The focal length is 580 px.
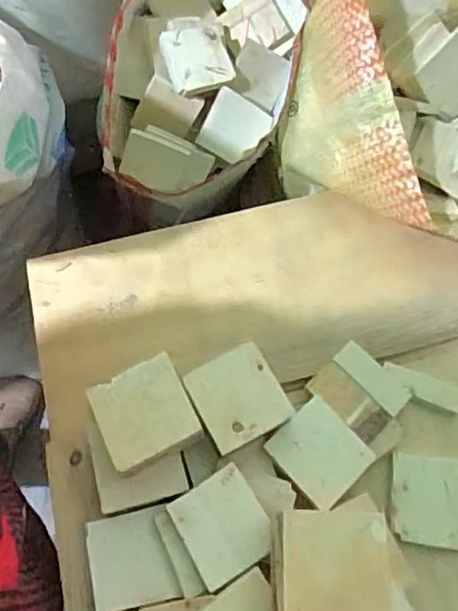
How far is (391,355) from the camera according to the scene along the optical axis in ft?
2.254

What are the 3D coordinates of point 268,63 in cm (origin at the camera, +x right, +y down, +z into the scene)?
(5.7, -35.8, 83.6)

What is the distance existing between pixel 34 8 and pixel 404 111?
559mm

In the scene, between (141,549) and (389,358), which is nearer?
(141,549)

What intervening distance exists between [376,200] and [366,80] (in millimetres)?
143

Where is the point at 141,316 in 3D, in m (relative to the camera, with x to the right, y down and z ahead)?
(-0.109, 0.012, 0.712)

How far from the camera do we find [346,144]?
715 millimetres

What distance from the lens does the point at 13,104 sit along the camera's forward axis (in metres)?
0.600

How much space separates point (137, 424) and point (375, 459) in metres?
0.259

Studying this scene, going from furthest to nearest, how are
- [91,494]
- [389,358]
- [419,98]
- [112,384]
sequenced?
[419,98] > [389,358] > [91,494] > [112,384]

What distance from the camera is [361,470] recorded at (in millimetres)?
619

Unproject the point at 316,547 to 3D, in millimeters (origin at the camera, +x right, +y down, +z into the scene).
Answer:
(71, 198, 497)

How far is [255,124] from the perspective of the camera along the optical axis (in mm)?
805

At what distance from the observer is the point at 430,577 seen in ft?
2.013

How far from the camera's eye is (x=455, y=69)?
0.754 metres

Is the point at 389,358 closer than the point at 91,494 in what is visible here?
No

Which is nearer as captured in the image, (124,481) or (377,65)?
(124,481)

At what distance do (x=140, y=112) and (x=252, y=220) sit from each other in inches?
9.53

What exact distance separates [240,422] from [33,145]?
17.36 inches

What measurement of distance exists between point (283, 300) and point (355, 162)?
192 mm

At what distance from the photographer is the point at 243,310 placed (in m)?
0.711

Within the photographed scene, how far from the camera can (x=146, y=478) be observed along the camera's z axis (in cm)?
59.4

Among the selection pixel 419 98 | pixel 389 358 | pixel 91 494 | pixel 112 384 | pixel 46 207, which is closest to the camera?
pixel 112 384
